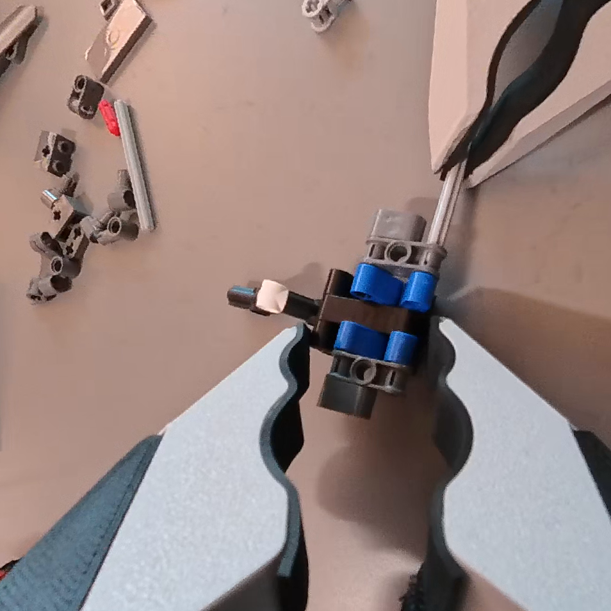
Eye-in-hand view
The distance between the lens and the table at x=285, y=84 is 7.6 in.
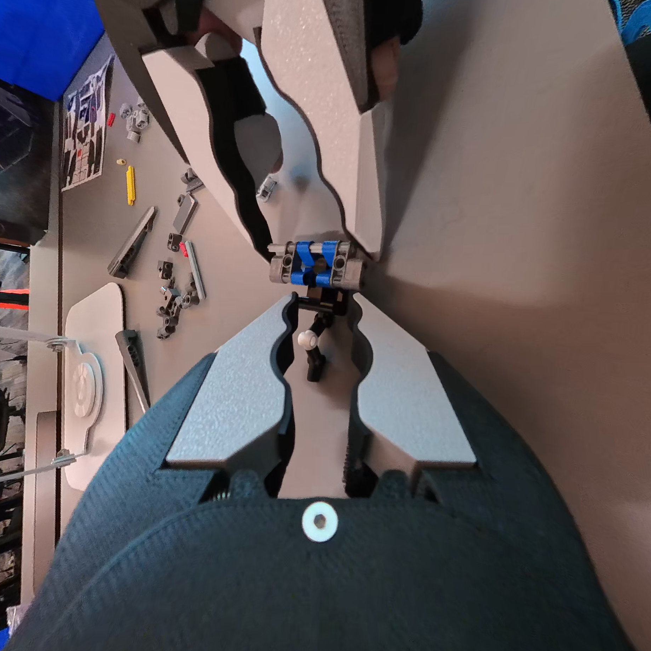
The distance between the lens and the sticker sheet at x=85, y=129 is 15.5 in.
